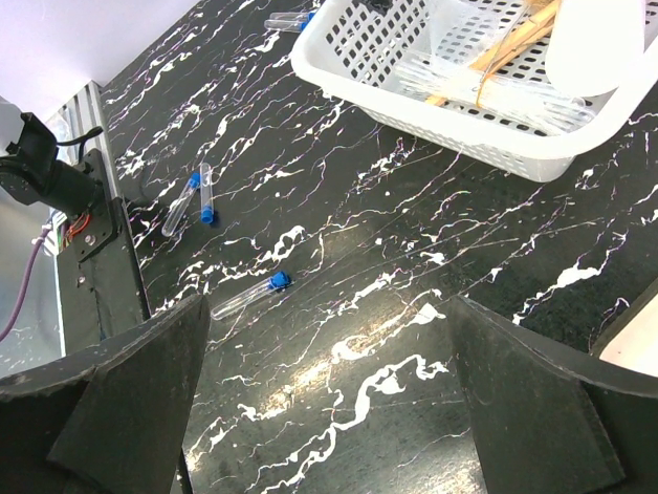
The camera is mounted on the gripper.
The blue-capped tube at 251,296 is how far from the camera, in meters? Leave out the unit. 0.398
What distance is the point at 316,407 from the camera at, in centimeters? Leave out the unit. 33.5
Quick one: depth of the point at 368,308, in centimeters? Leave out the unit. 34.9
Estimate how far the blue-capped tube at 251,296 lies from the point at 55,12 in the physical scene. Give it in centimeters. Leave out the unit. 63.1
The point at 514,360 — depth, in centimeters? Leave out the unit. 9.4
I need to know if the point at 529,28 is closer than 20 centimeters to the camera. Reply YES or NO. NO
